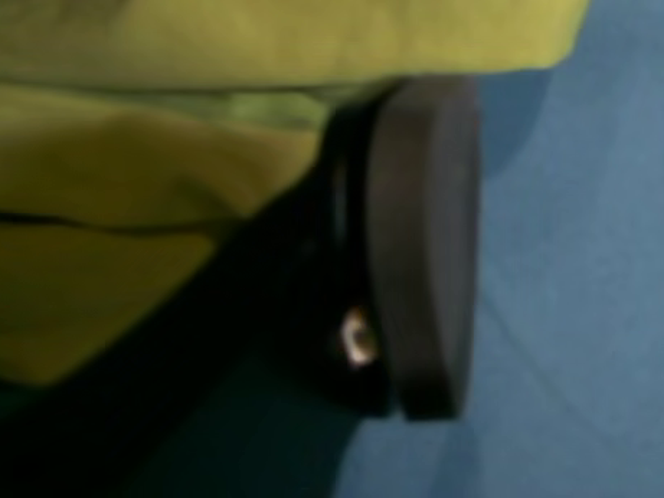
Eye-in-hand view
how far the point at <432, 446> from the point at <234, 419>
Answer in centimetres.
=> Best guess: 19 centimetres.
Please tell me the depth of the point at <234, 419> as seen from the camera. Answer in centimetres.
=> Estimated at 7 centimetres.
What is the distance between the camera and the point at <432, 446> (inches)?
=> Looks like 10 inches.
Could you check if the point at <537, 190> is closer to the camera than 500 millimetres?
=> Yep.
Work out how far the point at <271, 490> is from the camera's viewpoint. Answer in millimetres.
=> About 82 millimetres from the camera.
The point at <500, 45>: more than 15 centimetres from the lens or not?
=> Yep.
